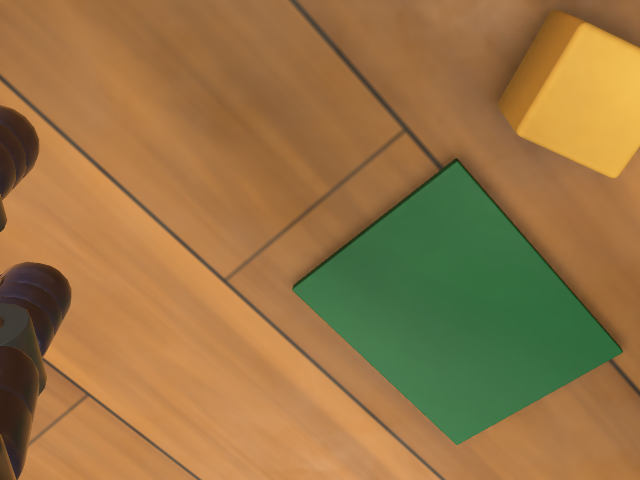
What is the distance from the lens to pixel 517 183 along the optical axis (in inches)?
12.27

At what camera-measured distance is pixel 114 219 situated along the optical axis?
0.344 meters

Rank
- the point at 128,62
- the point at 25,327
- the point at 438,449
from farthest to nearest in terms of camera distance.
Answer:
the point at 438,449
the point at 128,62
the point at 25,327

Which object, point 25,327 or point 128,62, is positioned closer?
point 25,327

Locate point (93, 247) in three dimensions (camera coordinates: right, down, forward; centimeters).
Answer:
(-13.5, 0.4, 35.4)

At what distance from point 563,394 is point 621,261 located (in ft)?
0.316

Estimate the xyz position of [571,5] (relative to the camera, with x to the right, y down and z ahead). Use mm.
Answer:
(115, -107, 271)

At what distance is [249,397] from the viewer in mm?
396

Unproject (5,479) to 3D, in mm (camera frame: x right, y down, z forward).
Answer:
(-56, 43, 106)

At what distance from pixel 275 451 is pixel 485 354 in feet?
0.538

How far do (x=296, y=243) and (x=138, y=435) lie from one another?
7.73 inches

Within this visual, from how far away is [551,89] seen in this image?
0.789ft

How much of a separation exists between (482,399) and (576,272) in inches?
3.91

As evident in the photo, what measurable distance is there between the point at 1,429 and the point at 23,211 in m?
0.264

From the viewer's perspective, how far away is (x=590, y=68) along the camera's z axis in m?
0.235

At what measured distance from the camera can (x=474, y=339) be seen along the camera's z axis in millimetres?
351

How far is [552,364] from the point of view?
354 millimetres

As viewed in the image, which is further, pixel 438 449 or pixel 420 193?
pixel 438 449

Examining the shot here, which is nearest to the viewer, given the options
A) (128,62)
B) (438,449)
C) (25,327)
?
(25,327)

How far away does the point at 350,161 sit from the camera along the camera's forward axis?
315 millimetres

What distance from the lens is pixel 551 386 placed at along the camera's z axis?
1.184 ft

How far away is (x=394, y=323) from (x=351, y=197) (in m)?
0.082

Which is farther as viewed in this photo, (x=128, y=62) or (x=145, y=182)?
(x=145, y=182)
